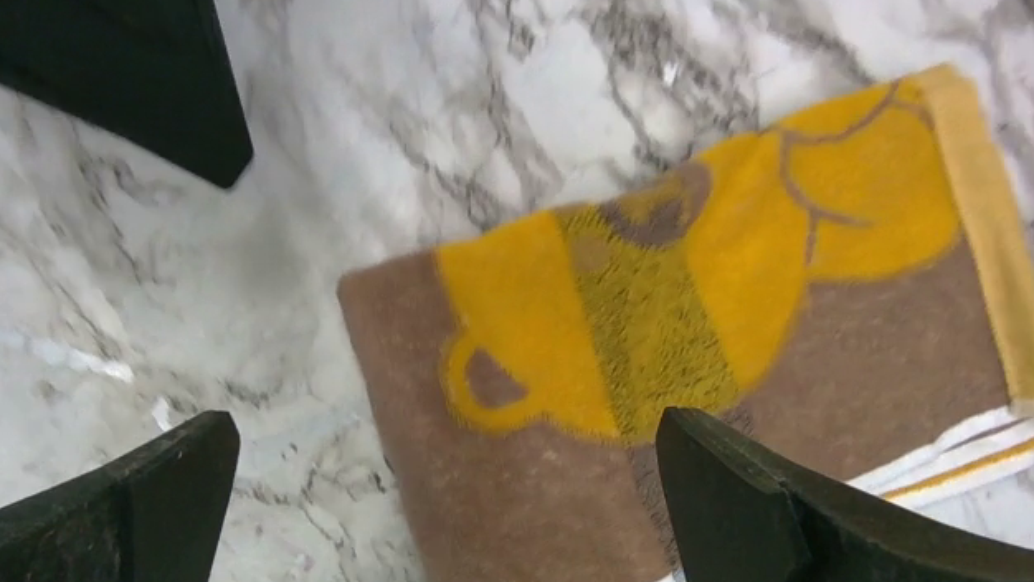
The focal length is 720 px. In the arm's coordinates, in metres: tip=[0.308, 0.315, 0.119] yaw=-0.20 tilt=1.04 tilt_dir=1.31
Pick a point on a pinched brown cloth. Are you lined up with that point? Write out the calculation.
Pinched brown cloth: pixel (793, 291)
Going straight down, the gripper lands at: (428, 432)
Error right in the image ≈ 0.129 m
Error up in the image ≈ 0.050 m
Image right, in the arm's axes = (cos(yaw), sin(yaw)) = (cos(-0.20), sin(-0.20)) = (0.980, -0.199)
Image up, in the arm's axes = (-sin(yaw), cos(yaw)) = (0.199, 0.980)
Move = error right × image right + error up × image up = 0.129 × (0.980, -0.199) + 0.050 × (0.199, 0.980) = (0.136, 0.023) m
New position = tip + move = (0.308, 0.315) + (0.136, 0.023) = (0.444, 0.338) m
Distance to move = √(0.136² + 0.023²) = 0.138 m
Lined up (within 0.02 m)? 0.138 ≥ 0.02, so no
